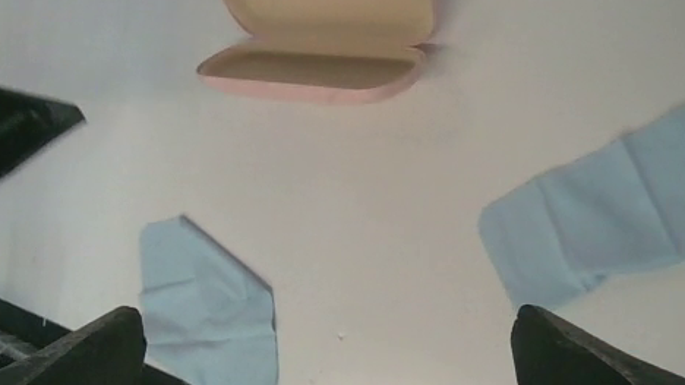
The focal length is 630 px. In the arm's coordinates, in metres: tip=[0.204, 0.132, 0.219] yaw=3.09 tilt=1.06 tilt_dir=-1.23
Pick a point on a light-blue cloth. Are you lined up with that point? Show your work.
Light-blue cloth: at (676, 193)
Where the gripper would land if lowered vertically: (564, 293)
Error right in the picture ≈ 0.053 m
Error up in the picture ≈ 0.048 m
Picture right, in the arm's axes = (cos(yaw), sin(yaw)) = (cos(3.09), sin(3.09)) = (-0.999, 0.052)
Picture up, in the arm's axes = (-sin(yaw), cos(yaw)) = (-0.052, -0.999)
Move = error right × picture right + error up × picture up = 0.053 × (-0.999, 0.052) + 0.048 × (-0.052, -0.999) = (-0.055, -0.045) m
Goal = tip + move = (0.204, 0.132) + (-0.055, -0.045) = (0.149, 0.087) m
Length of the move = √((-0.055)² + (-0.045)²) = 0.071 m
Lined up (within 0.02 m)? 0.071 ≥ 0.02, so no
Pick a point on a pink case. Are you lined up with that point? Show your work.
Pink case: at (331, 6)
Where the gripper would land if lowered vertically: (564, 293)
Error right in the picture ≈ -0.137 m
Error up in the picture ≈ 0.180 m
Picture right, in the arm's axes = (cos(yaw), sin(yaw)) = (cos(3.09), sin(3.09)) = (-0.999, 0.052)
Picture up, in the arm's axes = (-sin(yaw), cos(yaw)) = (-0.052, -0.999)
Move = error right × picture right + error up × picture up = -0.137 × (-0.999, 0.052) + 0.180 × (-0.052, -0.999) = (0.128, -0.187) m
Goal = tip + move = (0.204, 0.132) + (0.128, -0.187) = (0.332, -0.055) m
Length of the move = √(0.128² + (-0.187)²) = 0.227 m
Lined up (within 0.02 m)? 0.227 ≥ 0.02, so no
